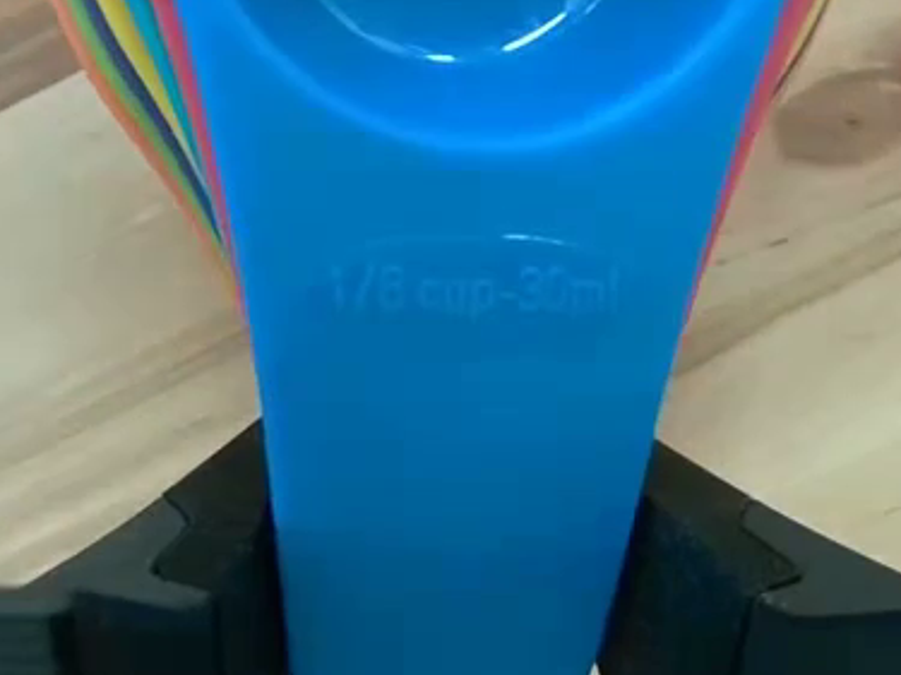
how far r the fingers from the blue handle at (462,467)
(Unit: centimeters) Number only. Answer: 4.1
